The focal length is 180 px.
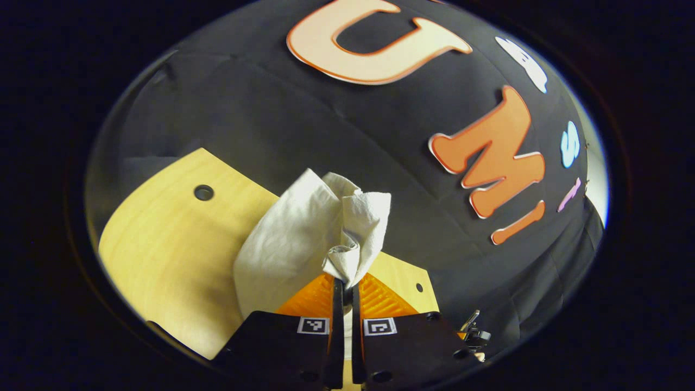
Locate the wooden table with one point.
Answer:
[163, 244]

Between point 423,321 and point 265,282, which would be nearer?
point 423,321

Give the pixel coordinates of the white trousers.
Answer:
(293, 244)

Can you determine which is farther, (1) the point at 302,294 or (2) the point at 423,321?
(1) the point at 302,294

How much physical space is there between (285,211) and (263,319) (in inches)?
6.01

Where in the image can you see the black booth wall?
(326, 119)

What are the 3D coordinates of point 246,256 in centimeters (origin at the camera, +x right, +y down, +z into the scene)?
(-11.6, 7.5, 16.5)

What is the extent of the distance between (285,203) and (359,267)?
0.423 ft

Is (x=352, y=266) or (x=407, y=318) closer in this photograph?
(x=407, y=318)

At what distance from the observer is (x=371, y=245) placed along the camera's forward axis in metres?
0.113

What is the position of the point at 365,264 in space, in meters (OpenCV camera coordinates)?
(0.012, 0.051, 0.109)

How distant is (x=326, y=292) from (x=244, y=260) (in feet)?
0.424

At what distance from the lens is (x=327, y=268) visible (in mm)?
104

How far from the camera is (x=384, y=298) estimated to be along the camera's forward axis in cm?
8.6

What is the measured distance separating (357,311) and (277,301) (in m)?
0.130

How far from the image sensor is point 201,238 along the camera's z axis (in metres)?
0.192

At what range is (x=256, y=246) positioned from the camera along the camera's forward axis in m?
0.173

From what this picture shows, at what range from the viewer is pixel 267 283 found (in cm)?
16.1

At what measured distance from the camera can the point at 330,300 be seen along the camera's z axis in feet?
0.266

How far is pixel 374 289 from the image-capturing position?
9.7 centimetres
